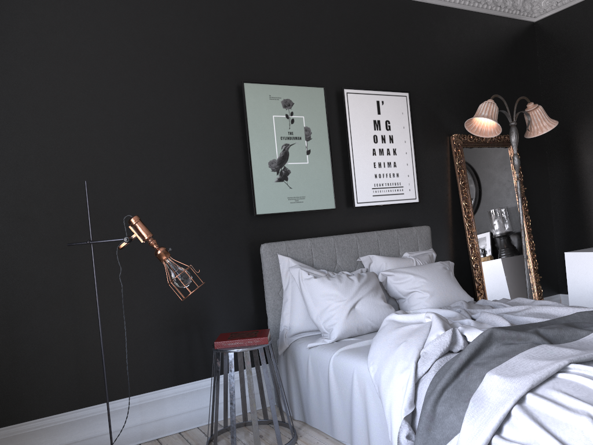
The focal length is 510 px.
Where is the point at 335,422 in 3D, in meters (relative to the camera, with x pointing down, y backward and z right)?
(1.21, -3.28, 0.25)

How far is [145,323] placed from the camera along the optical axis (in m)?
3.67

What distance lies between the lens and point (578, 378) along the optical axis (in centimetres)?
210

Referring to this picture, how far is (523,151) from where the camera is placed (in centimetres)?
581

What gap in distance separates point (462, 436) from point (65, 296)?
2.62 meters

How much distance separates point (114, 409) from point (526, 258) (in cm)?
370

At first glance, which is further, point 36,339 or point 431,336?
point 36,339

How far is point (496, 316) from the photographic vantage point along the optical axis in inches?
123

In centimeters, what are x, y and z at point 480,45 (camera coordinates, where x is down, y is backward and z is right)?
(-202, -554, 199)

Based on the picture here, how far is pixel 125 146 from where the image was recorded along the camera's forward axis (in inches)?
144

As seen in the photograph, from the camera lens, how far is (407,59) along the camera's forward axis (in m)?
5.01

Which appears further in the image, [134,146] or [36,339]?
[134,146]

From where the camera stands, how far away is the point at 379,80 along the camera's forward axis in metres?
4.82

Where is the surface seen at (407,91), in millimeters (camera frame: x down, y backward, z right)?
(-1376, -4995, 1084)

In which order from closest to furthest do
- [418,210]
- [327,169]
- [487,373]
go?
[487,373] < [327,169] < [418,210]

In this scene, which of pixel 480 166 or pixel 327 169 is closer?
pixel 327 169

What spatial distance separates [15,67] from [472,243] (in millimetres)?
4200

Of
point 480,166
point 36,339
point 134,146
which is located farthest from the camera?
point 480,166

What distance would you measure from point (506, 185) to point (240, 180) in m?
3.08

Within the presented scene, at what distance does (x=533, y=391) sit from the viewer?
210 centimetres

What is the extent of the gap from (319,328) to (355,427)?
795 millimetres

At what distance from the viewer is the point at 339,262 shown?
431cm

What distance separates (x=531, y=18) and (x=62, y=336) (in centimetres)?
588
